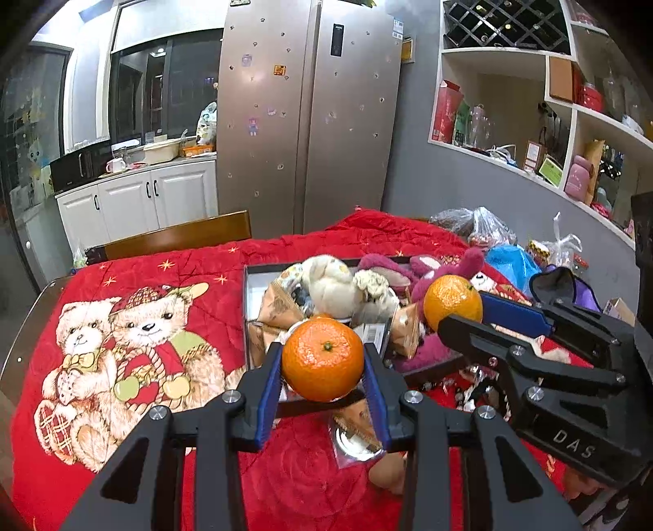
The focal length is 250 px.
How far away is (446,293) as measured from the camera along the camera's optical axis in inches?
5.15

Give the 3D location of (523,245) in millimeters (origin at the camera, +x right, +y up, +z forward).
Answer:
(699, 126, 648)

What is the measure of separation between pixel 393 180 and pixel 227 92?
39.30 inches

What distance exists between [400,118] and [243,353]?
4.586 feet

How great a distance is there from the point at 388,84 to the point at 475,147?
57.5 centimetres

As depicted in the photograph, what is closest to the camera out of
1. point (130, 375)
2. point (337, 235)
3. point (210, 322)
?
point (130, 375)

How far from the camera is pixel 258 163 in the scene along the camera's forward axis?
1075mm

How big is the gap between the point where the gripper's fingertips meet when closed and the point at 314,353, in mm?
32

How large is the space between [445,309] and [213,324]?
0.279 m

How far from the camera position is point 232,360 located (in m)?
0.263

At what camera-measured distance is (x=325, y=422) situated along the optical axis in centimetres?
21.7

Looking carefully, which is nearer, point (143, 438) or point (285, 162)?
point (143, 438)

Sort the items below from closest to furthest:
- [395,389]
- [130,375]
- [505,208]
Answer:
[395,389] < [130,375] < [505,208]

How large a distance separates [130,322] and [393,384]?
36.2cm

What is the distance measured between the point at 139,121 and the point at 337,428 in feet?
7.590

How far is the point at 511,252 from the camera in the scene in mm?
436

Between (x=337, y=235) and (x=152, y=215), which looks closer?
(x=337, y=235)

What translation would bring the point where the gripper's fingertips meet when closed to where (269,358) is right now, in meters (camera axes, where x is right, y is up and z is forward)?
(-0.023, 0.001, -0.026)

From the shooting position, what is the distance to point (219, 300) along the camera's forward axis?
0.343 metres

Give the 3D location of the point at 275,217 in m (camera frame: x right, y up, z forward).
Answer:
(-0.242, 0.335, 1.273)

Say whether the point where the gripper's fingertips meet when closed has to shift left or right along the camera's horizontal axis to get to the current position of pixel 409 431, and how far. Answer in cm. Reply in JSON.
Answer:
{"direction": "right", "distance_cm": 2.8}

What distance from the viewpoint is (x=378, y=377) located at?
0.090 metres

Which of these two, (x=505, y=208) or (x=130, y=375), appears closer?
(x=130, y=375)

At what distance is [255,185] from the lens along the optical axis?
1.138 meters

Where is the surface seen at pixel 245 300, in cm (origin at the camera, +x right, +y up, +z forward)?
(-9.5, -2.3, 30.3)

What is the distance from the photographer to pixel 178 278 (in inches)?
14.60

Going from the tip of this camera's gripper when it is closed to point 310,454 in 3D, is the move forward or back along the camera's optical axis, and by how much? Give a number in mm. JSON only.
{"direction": "forward", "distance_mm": 58}
